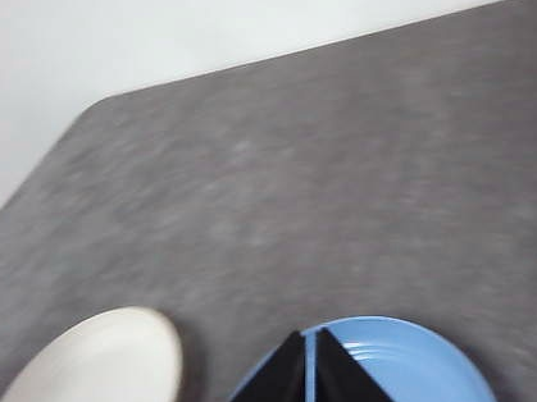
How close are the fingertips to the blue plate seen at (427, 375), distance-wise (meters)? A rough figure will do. 0.29 meters
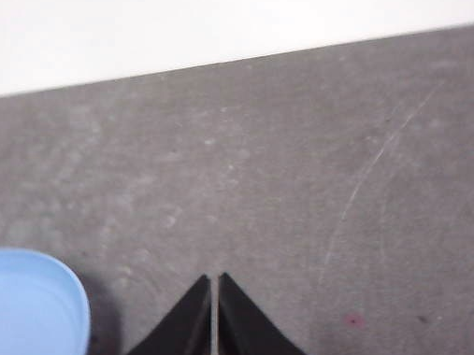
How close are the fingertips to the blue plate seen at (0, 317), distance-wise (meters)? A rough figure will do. 0.23 meters
